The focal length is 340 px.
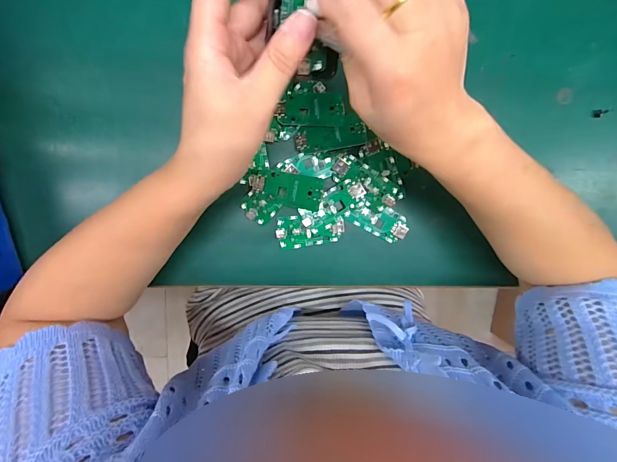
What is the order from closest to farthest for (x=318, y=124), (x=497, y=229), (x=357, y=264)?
1. (x=497, y=229)
2. (x=318, y=124)
3. (x=357, y=264)

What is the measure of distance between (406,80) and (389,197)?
0.513ft

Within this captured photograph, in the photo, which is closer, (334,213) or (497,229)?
(497,229)

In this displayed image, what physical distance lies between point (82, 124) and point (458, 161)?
312 millimetres

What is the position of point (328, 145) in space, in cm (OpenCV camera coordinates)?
(1.8, -7.8, 30.7)

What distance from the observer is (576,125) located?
0.333 metres

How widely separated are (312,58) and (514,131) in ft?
0.813

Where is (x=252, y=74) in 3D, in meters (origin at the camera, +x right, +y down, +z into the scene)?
(-0.030, -0.085, 0.183)

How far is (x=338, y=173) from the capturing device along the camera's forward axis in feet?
1.040

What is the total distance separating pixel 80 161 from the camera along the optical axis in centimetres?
30.2

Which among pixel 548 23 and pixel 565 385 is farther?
pixel 548 23

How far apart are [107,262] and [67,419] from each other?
0.299 feet

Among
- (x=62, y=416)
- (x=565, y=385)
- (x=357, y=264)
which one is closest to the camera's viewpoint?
(x=62, y=416)

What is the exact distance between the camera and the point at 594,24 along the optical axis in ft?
1.065

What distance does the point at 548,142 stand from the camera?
0.340 metres

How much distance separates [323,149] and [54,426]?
267 millimetres

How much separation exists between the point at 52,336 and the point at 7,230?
13.7 cm

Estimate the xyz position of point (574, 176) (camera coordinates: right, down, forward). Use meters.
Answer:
(0.273, -0.056, 0.347)

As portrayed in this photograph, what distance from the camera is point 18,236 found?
308mm

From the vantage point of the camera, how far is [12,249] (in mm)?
299

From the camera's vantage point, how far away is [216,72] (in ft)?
0.593

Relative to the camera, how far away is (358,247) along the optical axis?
34.4 centimetres

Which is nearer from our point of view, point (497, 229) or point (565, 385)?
point (565, 385)
